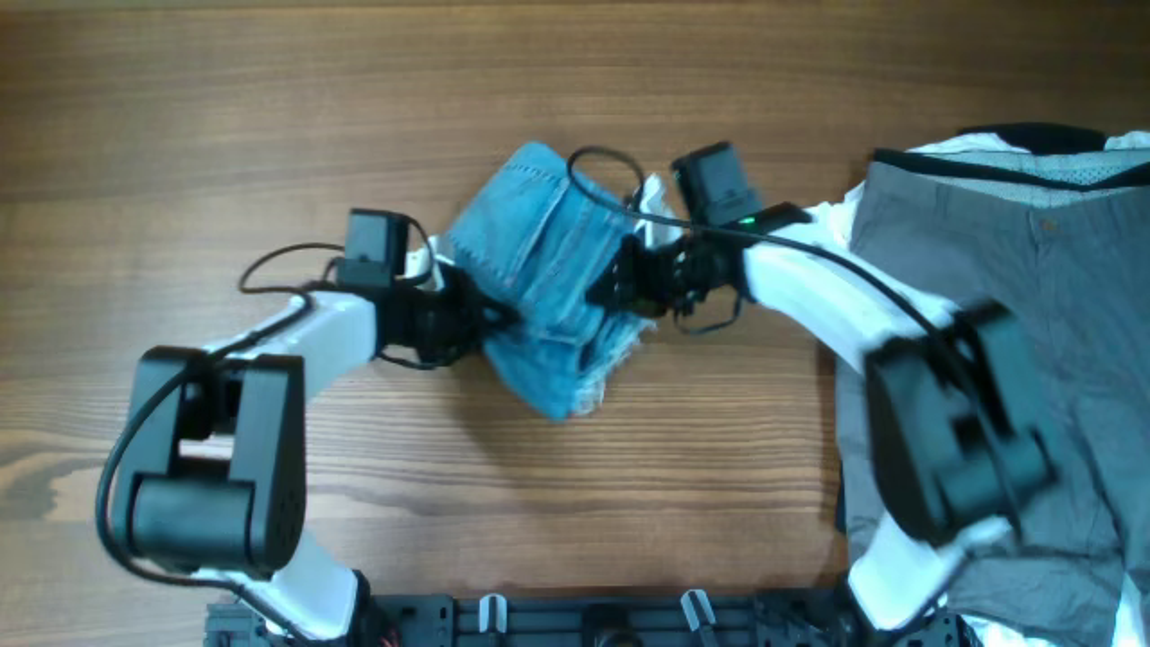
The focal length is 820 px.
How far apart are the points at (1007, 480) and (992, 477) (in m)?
0.009
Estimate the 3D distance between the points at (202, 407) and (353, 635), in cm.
27.7
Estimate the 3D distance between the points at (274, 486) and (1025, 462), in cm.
43.2
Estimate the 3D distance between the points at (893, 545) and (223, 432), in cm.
46.4
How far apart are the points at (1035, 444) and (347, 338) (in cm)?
47.6
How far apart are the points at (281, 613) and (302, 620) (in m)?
0.03
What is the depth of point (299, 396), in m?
0.49
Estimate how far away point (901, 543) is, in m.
0.57
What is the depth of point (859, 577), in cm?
67.1
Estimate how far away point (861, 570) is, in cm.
66.6
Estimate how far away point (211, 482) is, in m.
0.47
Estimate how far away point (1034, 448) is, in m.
0.48
